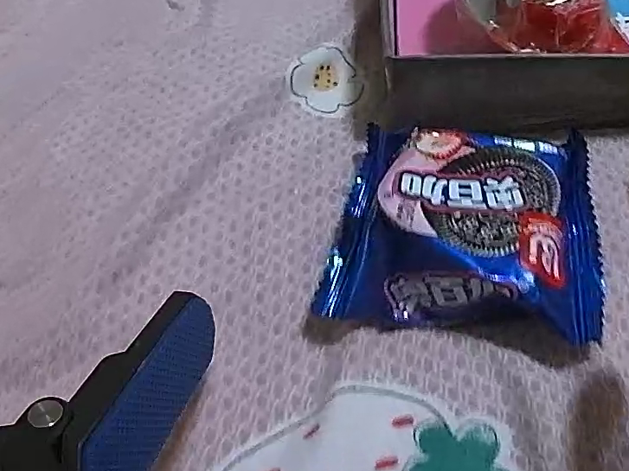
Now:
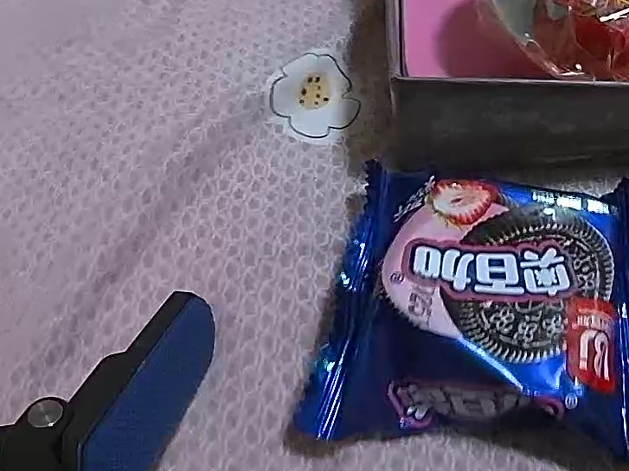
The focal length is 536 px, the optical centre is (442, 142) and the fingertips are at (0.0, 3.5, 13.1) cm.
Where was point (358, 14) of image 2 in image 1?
[360, 15]
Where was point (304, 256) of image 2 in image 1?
[320, 197]
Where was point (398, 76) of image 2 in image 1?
[391, 56]
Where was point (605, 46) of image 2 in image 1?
[552, 26]
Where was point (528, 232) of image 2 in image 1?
[490, 166]
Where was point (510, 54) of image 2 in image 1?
[481, 39]
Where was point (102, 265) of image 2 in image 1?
[159, 205]
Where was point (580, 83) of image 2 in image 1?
[532, 56]
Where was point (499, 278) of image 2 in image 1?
[467, 197]
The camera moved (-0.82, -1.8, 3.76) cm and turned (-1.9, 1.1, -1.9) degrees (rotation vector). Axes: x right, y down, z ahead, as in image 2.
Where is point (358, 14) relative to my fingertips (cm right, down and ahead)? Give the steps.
In image 1: (360, 15)
Lens distortion: too large to triangulate
Depth by eye ≈ 18.7 cm
Right of the camera ≈ -3.0 cm
Down from the camera ≈ -4.6 cm
From the fingertips = (right, down, depth) - fingertips = (-3.0, -4.6, 18.7) - (0.0, 3.5, 13.1) = (-3.0, -8.1, 5.6) cm
Would the fingertips close on that exact spot? no
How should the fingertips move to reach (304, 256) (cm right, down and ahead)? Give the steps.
In image 1: (320, 197)
Lens distortion: small
Without the rotation = (320, 197) rotated by (1.9, -1.1, 1.9) degrees = (308, 175)
Shift in y = 175 - 256 = -81 px
Pixels from centre = 175 - 142 = 33 px
Depth = (focal length * move down - pixels from centre * move ahead) / shift = (536 * (-1.8) - 33 * 3.76) / (-81) = (-964.8 - 124.08) / (-81) = -1088.88 / (-81) = 13.4 cm
Right of the camera ≈ -3.6 cm
Down from the camera ≈ 3.0 cm
From the fingertips = (right, down, depth) - fingertips = (-3.6, 3.0, 13.4) - (0.0, 3.5, 13.1) = (-3.6, -0.5, 0.3) cm
Would the fingertips close on that exact spot? maybe
